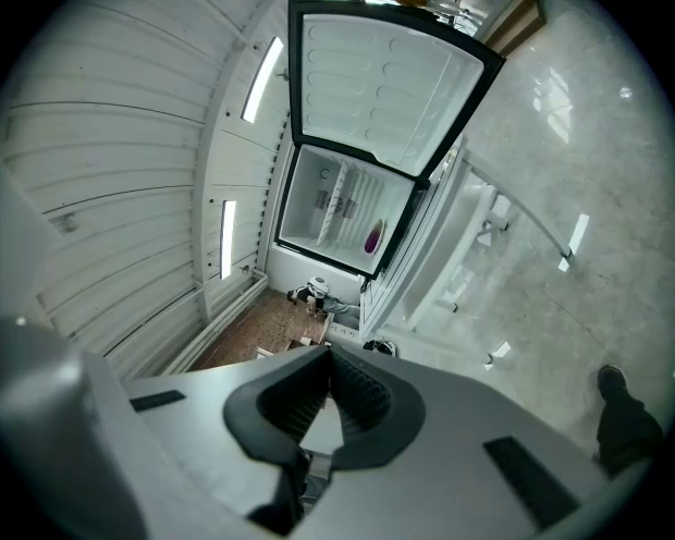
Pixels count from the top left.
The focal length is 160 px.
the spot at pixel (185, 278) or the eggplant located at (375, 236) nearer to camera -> The eggplant located at (375, 236).
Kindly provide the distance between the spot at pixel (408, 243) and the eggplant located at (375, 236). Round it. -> About 0.2m.
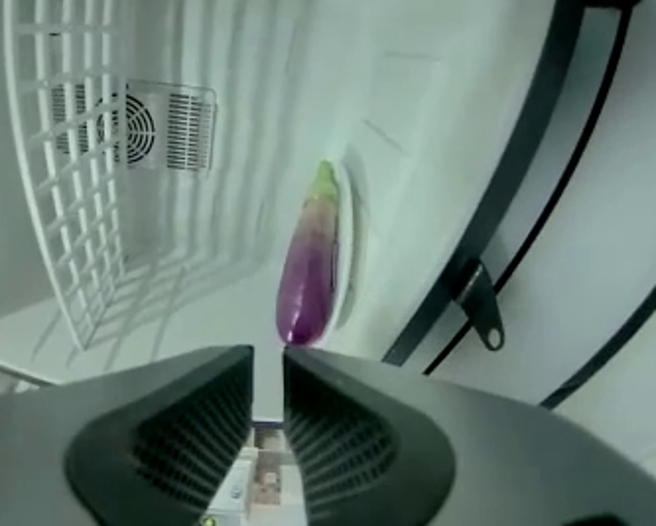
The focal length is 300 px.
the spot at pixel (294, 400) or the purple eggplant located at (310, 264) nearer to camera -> The spot at pixel (294, 400).
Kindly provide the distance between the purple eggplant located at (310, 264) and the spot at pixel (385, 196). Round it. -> About 0.1m.
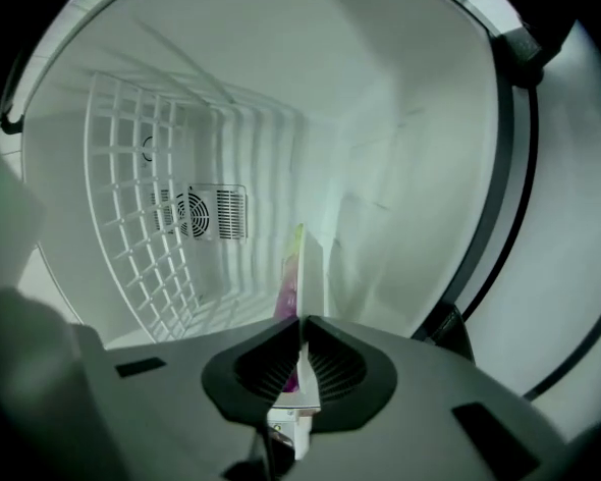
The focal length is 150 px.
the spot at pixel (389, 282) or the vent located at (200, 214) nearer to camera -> The spot at pixel (389, 282).
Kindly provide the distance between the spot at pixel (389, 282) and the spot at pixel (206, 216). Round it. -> About 0.3m.
